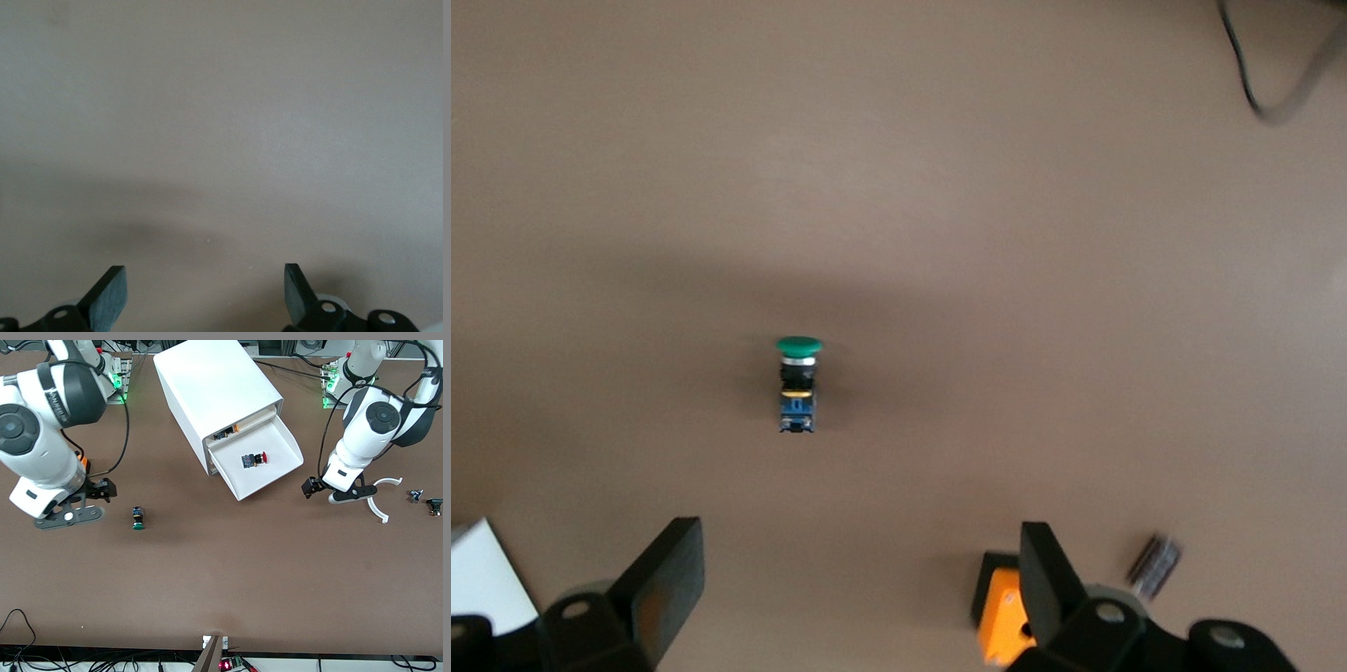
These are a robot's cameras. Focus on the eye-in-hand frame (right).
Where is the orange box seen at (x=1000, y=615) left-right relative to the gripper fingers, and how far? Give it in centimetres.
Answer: To line the gripper up with the orange box seen at (x=1000, y=615), it needs to move 10.4 centimetres to the right.
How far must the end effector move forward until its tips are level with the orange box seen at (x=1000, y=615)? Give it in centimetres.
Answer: The forward offset of the orange box seen at (x=1000, y=615) from the gripper's fingertips along the gripper's pointing direction is 30.7 centimetres.
